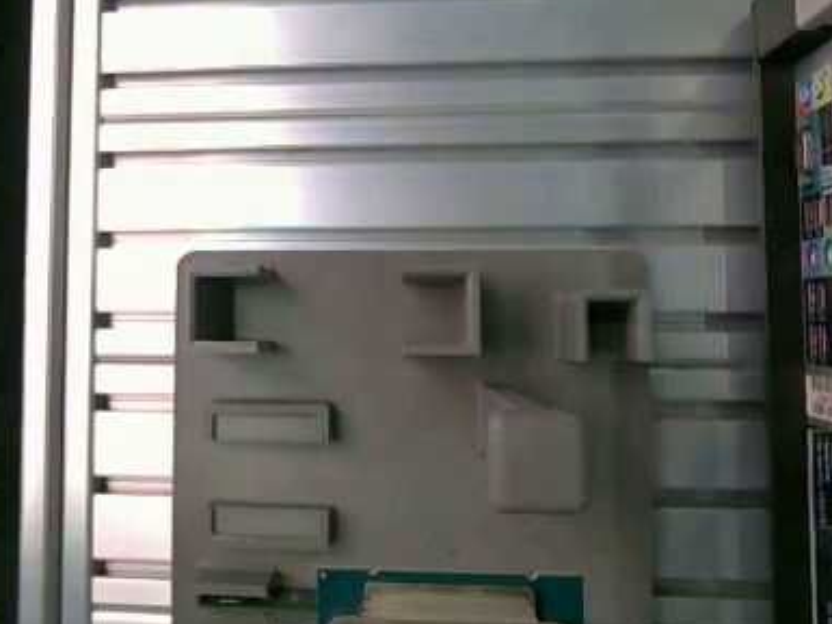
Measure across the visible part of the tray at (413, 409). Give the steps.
Actual span ≈ 22.0 cm
Edges: (173, 471), (655, 471)
Apparent span = 655 − 173 = 482 px
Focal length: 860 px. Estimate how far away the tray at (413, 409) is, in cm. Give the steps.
Depth = focal length × actual span ÷ apparent span = 860 × 22.0 ÷ 482 = 39.3 cm
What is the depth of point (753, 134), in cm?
38.8
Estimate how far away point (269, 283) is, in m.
0.40
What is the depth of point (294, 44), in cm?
41.3
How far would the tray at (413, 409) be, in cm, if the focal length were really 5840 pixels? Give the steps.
Depth = focal length × actual span ÷ apparent span = 5840 × 22.0 ÷ 482 = 266.6 cm
